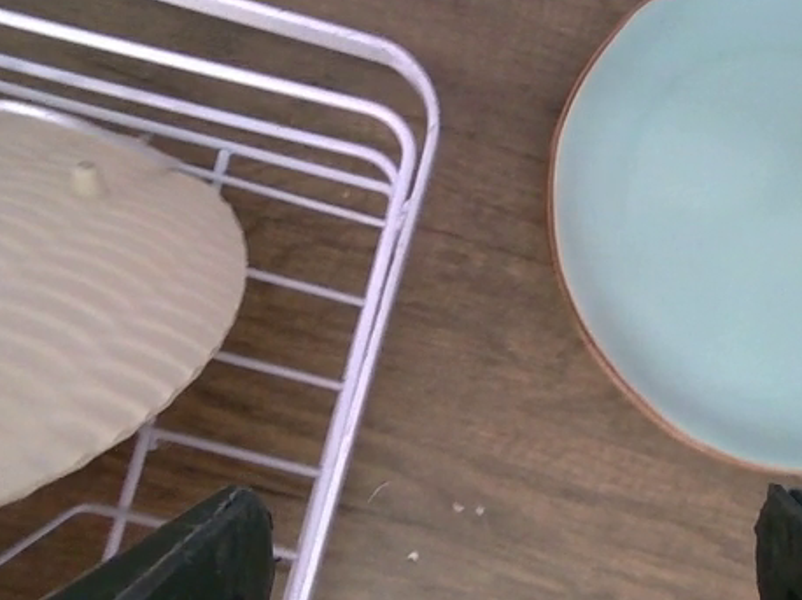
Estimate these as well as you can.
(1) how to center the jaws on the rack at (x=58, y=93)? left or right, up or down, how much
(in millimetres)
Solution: 176 mm left, 27 mm up
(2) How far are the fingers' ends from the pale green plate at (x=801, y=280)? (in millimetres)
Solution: 217 mm
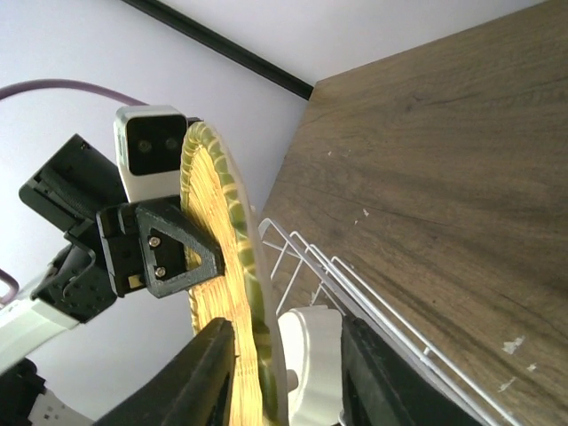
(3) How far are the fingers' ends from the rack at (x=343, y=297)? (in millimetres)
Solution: 311 mm
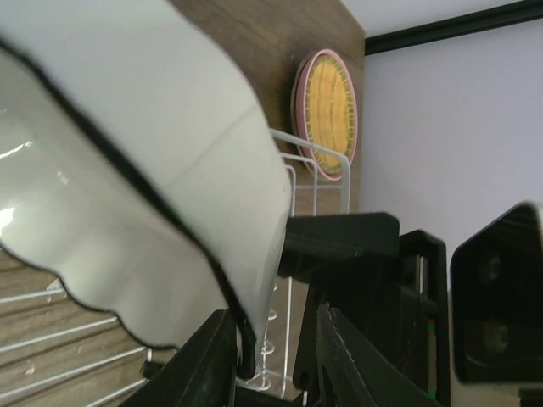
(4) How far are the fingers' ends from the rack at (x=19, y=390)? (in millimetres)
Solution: 230 mm
